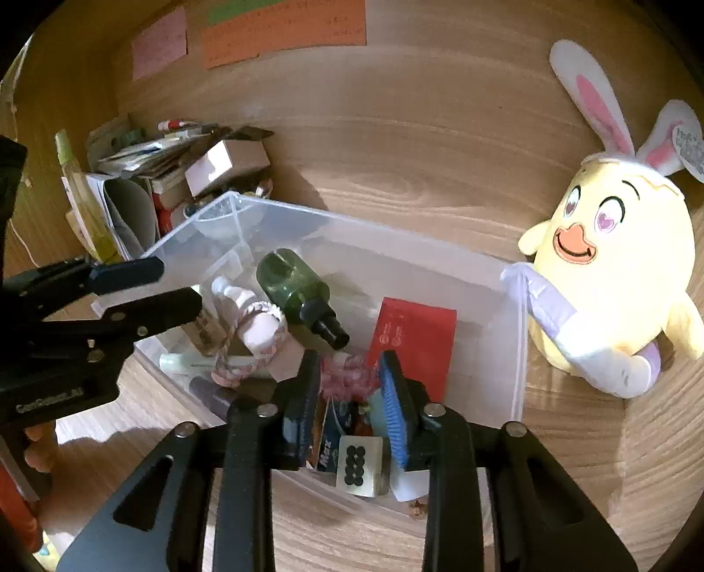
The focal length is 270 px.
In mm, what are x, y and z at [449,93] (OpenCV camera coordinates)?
(92, -178, 183)

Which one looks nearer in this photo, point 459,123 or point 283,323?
point 283,323

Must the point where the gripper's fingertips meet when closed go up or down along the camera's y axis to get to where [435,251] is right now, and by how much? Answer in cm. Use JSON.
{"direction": "up", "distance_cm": 6.4}

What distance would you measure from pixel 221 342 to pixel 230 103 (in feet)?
0.923

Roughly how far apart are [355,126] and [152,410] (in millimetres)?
316

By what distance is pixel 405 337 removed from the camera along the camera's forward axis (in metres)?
0.177

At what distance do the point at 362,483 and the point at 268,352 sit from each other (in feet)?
0.315

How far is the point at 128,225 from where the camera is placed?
0.232 meters

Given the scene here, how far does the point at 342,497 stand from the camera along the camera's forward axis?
0.073 metres

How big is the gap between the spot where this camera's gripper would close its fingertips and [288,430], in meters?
0.060

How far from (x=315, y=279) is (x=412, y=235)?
0.249 ft

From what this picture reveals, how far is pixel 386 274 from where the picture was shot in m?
0.209

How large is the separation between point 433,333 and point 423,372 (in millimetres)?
28

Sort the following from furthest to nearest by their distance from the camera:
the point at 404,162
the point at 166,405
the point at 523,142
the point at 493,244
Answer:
the point at 493,244, the point at 404,162, the point at 523,142, the point at 166,405

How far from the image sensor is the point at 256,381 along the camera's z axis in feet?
0.518

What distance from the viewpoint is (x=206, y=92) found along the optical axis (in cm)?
24.3

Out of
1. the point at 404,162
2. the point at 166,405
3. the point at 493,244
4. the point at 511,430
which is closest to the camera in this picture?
the point at 511,430

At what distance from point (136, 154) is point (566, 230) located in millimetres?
423

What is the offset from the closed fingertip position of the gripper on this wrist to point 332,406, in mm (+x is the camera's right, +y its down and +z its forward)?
(-9, 27, 13)

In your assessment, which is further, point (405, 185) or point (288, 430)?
point (405, 185)

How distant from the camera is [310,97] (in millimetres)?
226

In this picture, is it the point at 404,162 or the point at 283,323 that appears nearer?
the point at 283,323

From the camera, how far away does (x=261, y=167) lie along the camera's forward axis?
28.1 centimetres

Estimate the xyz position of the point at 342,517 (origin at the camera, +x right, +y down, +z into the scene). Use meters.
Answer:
(-0.003, 0.131, 0.118)

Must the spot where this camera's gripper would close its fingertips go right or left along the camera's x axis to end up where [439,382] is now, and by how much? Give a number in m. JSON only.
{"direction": "right", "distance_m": 0.058}

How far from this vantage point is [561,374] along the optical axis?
0.567ft

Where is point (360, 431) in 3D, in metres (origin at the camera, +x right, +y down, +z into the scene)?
(0.008, 0.081, 0.144)
